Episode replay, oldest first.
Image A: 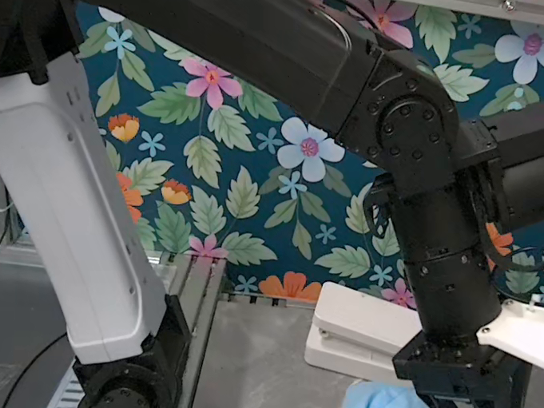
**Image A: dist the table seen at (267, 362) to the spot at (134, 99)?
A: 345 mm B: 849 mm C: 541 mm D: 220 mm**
A

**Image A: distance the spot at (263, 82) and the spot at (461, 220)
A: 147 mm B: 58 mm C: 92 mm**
A

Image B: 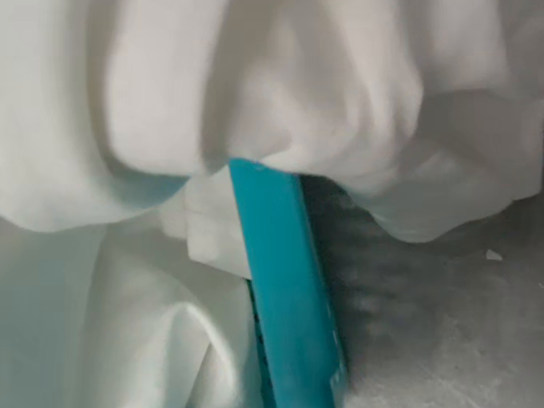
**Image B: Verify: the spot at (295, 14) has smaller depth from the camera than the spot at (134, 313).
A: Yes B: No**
A

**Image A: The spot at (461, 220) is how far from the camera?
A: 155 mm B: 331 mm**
B

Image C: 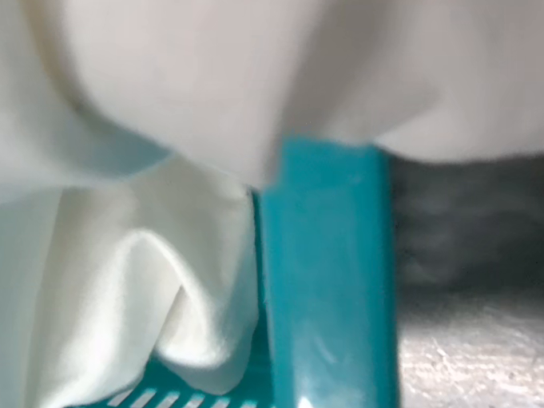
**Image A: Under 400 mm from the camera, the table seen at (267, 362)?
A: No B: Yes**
A

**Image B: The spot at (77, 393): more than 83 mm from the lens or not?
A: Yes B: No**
A

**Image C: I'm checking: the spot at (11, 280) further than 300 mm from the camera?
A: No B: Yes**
A

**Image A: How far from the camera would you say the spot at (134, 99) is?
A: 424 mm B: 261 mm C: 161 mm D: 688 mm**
D

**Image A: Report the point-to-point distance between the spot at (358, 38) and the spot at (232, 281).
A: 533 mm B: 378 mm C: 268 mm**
A

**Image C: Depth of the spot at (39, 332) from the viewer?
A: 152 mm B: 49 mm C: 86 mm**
A

